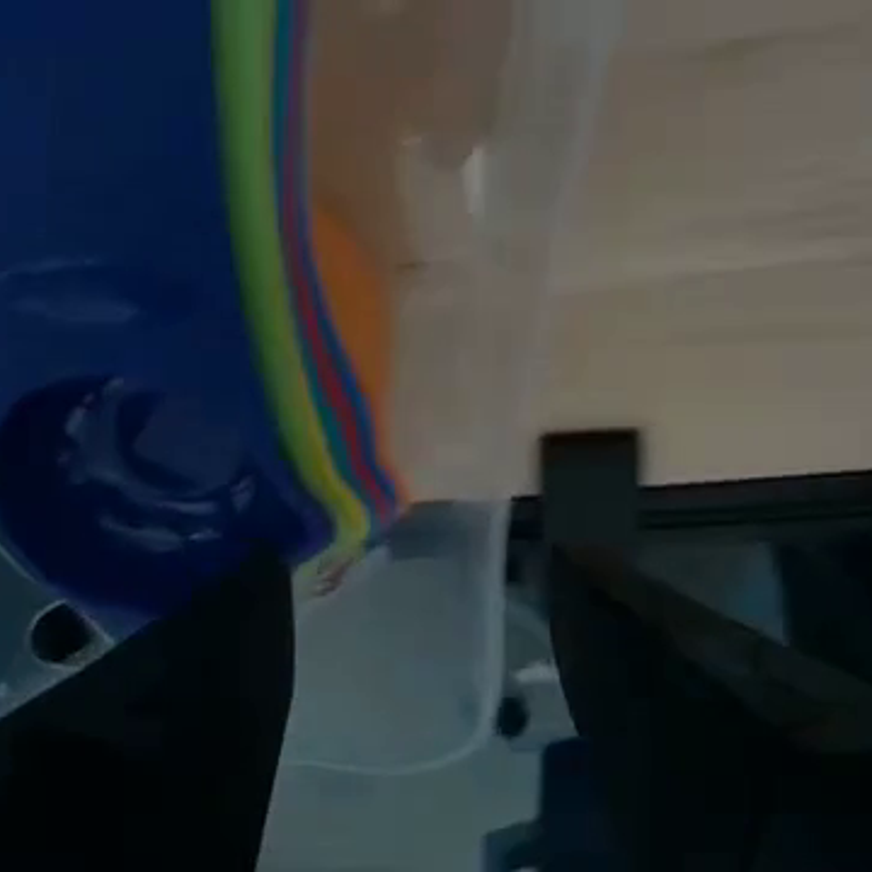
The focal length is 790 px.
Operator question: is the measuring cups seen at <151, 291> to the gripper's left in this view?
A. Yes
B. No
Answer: A
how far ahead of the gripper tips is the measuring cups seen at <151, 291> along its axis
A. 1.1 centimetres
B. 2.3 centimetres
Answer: A
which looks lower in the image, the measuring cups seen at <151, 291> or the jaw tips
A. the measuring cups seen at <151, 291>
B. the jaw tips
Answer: B
